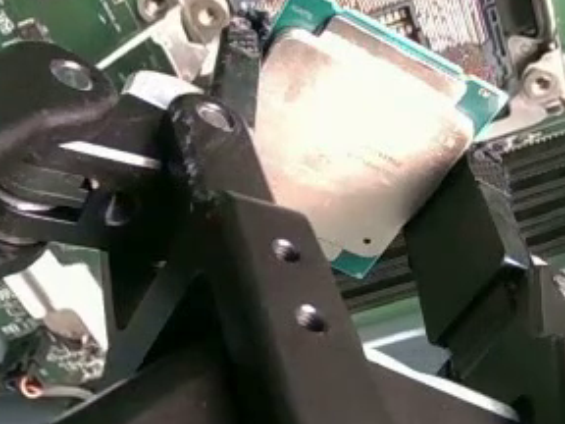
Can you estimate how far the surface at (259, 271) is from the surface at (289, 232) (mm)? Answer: Straight line: 10 millimeters.
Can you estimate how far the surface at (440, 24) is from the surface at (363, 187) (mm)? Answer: Straight line: 60 millimeters.
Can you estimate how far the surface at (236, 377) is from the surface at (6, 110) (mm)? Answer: Straight line: 43 millimeters.
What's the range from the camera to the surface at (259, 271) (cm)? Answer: Roughly 8.3 centimeters.
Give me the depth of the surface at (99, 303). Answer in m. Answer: I'd estimate 0.238 meters.
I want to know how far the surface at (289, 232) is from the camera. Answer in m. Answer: Somewhere near 0.091 meters.
